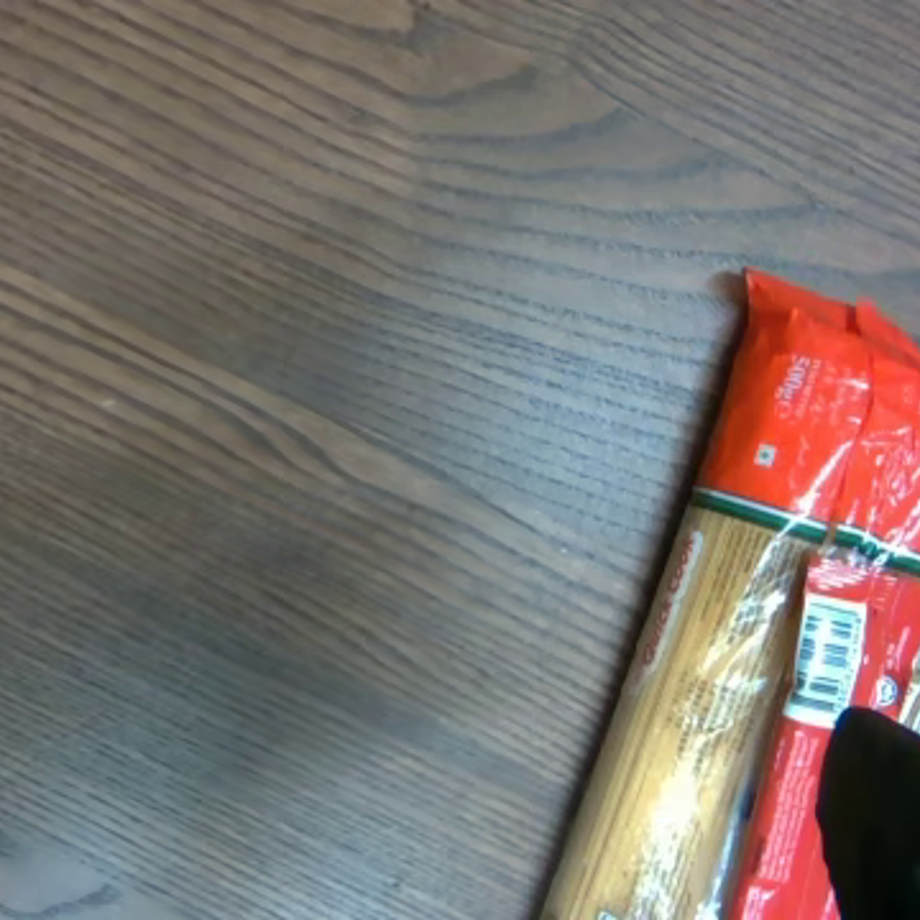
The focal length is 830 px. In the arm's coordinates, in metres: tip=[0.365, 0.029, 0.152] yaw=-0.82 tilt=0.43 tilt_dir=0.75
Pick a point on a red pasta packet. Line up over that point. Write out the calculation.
Red pasta packet: pixel (913, 502)
Where the gripper would land: (365, 560)
Gap right in the image ≈ 0.143 m
Gap up in the image ≈ 0.023 m
Image right, in the arm's axes = (cos(yaw), sin(yaw)) = (cos(-0.82), sin(-0.82)) = (0.682, -0.731)
Image up, in the arm's axes = (-sin(yaw), cos(yaw)) = (0.731, 0.682)
Move = gap right × image right + gap up × image up = 0.143 × (0.682, -0.731) + 0.023 × (0.731, 0.682) = (0.114, -0.089) m
New position = tip + move = (0.365, 0.029) + (0.114, -0.089) = (0.479, -0.060) m
Distance to move = √(0.114² + (-0.089)²) = 0.145 m
Lined up already (within 0.02 m)? 0.145 ≥ 0.02, so no
